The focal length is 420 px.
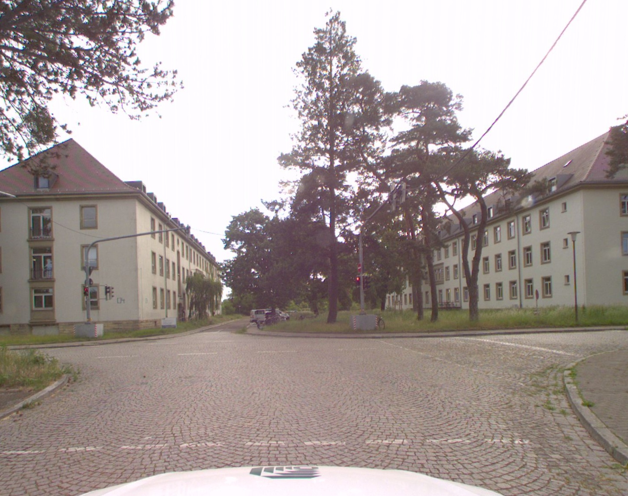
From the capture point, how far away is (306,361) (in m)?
12.1

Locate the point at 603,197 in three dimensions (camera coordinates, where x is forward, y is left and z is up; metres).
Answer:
(41.13, -25.69, 4.21)

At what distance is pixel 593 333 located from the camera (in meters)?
21.4

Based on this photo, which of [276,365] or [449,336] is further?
[449,336]

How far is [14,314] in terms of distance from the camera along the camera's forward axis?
33742 millimetres

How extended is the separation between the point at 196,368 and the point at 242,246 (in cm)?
3802

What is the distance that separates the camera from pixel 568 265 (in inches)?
1676

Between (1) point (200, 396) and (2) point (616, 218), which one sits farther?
(2) point (616, 218)

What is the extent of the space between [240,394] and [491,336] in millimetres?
17404

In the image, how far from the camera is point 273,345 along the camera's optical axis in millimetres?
17964

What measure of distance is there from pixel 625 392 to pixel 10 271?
41418 mm

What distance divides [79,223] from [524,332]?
34572mm

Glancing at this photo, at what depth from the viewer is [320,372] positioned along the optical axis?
32.9ft

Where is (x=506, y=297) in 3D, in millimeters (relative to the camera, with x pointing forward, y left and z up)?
(52467, -22911, -6180)

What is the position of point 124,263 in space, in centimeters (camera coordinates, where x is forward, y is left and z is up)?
(3545, 1662, -129)

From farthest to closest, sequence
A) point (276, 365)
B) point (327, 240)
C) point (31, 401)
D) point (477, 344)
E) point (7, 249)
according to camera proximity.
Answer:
point (7, 249) > point (327, 240) > point (477, 344) > point (276, 365) > point (31, 401)

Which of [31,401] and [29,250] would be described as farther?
[29,250]

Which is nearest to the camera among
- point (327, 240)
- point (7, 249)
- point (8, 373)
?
point (8, 373)

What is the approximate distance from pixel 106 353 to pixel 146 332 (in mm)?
16971

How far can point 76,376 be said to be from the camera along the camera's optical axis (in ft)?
31.1

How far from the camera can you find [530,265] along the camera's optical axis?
48.1 metres

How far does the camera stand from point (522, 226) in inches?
1972

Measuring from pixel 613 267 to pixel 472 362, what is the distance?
36180mm
